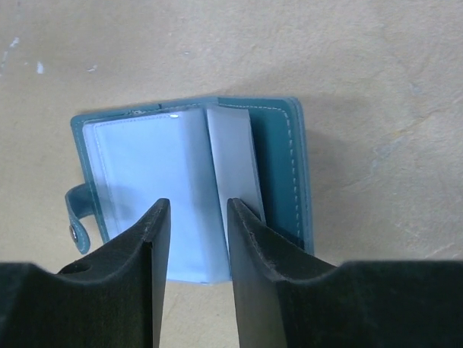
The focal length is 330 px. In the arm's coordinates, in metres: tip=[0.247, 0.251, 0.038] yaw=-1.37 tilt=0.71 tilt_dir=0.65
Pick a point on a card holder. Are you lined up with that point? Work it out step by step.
Card holder: at (196, 151)
Going straight down, the gripper lands at: (200, 201)
Offset right in the image ≈ -0.001 m
Offset up in the image ≈ 0.024 m
Image right, in the arm's axes = (cos(yaw), sin(yaw)) = (cos(-1.37), sin(-1.37)) = (0.199, -0.980)
Image up, in the arm's axes = (-sin(yaw), cos(yaw)) = (0.980, 0.199)
Move = offset right · image right + offset up · image up = -0.001 · (0.199, -0.980) + 0.024 · (0.980, 0.199) = (0.023, 0.006) m
Target = tip + move = (0.247, 0.251) + (0.023, 0.006) = (0.270, 0.257) m
Length of the move = √(0.023² + 0.006²) = 0.024 m
Lined up (within 0.02 m)? 0.024 ≥ 0.02, so no
